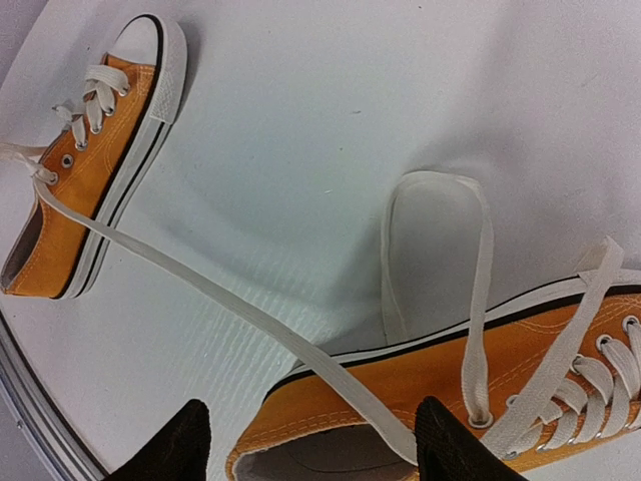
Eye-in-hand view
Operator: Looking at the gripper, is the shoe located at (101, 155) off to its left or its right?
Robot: Left.
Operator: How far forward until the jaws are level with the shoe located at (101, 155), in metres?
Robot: 0.15 m.
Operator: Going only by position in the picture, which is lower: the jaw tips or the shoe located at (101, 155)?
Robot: The jaw tips.
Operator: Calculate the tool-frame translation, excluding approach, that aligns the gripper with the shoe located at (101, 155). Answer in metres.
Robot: 0.15 m to the left; 0.05 m up.
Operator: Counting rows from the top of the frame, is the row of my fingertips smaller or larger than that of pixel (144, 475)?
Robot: Smaller.
